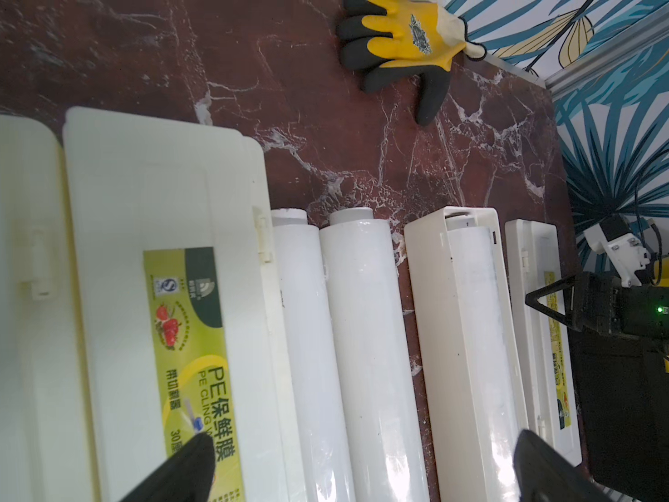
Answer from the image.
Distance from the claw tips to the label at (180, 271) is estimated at 114 mm.
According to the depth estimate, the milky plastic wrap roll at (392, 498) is 243 mm from the camera.
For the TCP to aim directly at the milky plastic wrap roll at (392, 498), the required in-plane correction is 24 mm right and 173 mm down.
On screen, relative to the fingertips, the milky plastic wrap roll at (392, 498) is lower.
